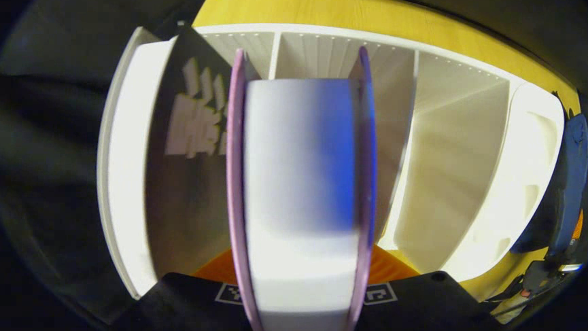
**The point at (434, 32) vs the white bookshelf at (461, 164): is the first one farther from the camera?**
Yes.

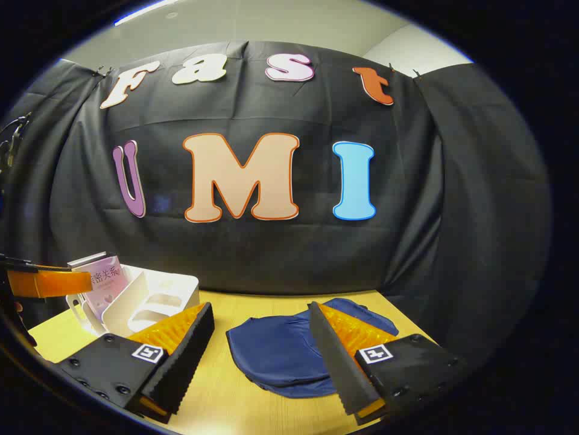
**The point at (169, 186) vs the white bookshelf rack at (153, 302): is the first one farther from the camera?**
Yes.

